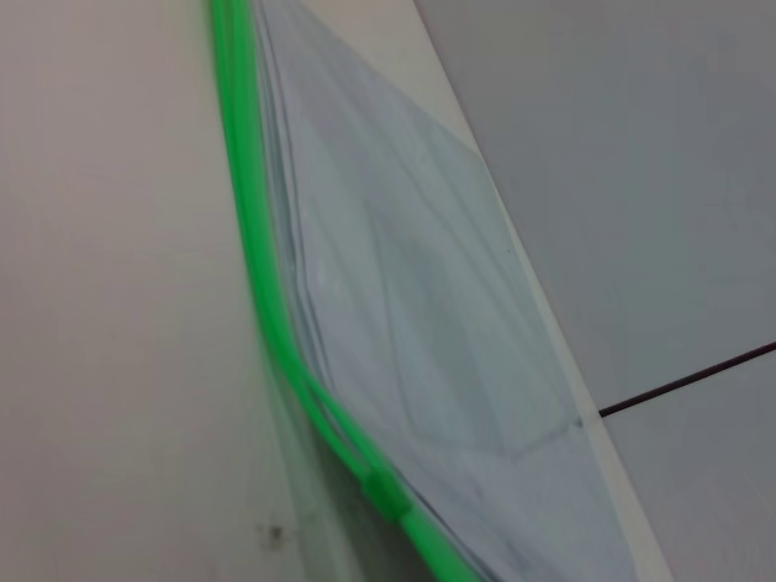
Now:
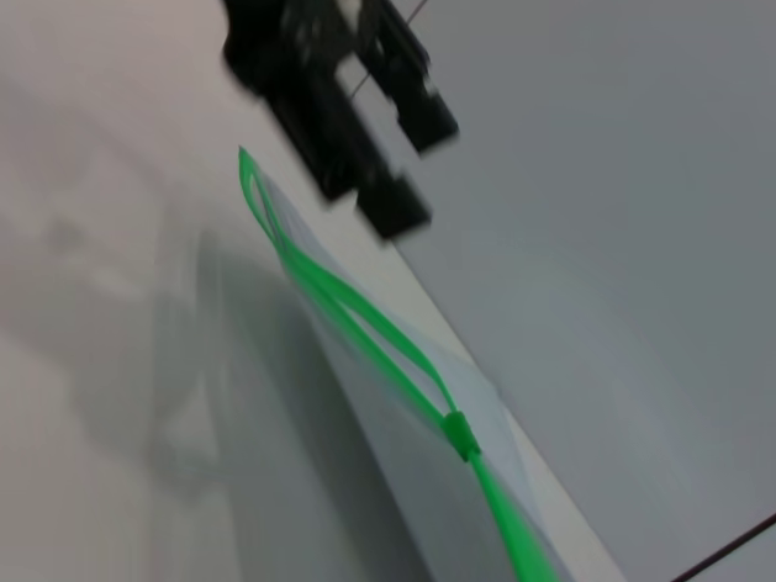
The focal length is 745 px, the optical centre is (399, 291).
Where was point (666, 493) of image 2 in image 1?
[650, 323]
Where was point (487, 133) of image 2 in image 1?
out of view
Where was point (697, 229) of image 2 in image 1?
[759, 64]
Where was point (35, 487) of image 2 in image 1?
[79, 56]
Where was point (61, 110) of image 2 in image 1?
out of view
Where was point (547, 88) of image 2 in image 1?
out of view
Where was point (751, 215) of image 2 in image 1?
out of view
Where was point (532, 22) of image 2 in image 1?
out of view
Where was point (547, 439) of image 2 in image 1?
[540, 255]
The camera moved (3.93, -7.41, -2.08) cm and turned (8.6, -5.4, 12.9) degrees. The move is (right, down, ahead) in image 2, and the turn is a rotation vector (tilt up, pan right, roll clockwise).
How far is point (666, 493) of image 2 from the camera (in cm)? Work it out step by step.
In image 1: (650, 323)
Lens distortion: small
Without the rotation = (650, 323) rotated by (-8.6, 5.4, -12.9) degrees = (748, 371)
Disparity in y = 371 - 493 = -122 px
Pixels from centre = 371 - 291 = 80 px
Depth = (focal length * move down - pixels from centre * move ahead) / disparity = (745 * (-7.41) - 80 * (-2.08)) / (-122) = (-5520.45 - (-166.4)) / (-122) = -5354.05 / (-122) = 43.9 cm
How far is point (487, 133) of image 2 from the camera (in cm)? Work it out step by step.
In image 1: out of view, so can't triangulate
Depth by eye ≈ 53.2 cm
